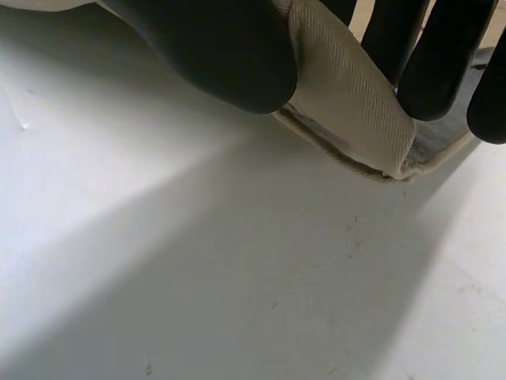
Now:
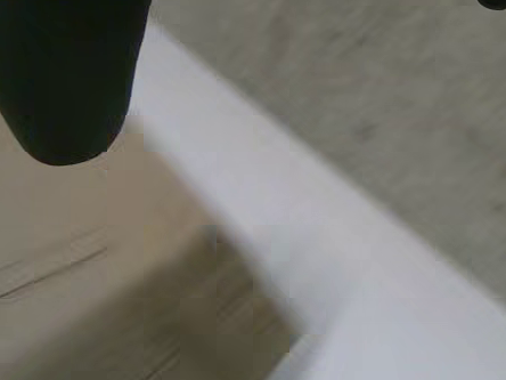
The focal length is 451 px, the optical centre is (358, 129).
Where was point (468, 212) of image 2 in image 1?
out of view
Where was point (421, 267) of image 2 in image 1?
out of view
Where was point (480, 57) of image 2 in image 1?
out of view
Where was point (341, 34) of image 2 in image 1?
out of view
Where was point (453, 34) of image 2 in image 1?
out of view
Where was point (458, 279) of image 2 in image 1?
out of view
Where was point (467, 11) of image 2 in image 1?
out of view
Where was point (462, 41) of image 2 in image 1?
out of view
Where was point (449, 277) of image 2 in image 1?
out of view
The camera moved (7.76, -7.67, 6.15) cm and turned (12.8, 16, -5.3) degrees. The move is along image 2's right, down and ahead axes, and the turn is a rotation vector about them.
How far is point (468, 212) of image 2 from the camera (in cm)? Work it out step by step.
Same point in image 1: out of view, so can't triangulate
Depth by eye ≈ 60.2 cm
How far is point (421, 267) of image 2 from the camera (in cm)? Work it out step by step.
Same point in image 1: out of view, so can't triangulate
Depth by eye ≈ 54.4 cm
